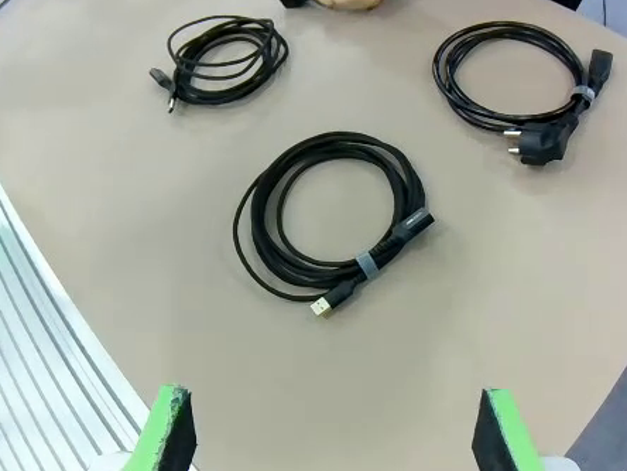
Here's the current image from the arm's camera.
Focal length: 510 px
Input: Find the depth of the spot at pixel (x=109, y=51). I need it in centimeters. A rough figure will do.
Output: 65 cm
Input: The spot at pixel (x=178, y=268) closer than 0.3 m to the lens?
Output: no
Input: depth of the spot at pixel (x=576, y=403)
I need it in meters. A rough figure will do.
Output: 0.32 m
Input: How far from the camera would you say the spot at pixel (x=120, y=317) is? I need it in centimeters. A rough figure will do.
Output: 44 cm
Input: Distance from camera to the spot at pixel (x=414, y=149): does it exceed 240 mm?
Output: yes
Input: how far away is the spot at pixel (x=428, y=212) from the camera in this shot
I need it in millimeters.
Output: 391 mm
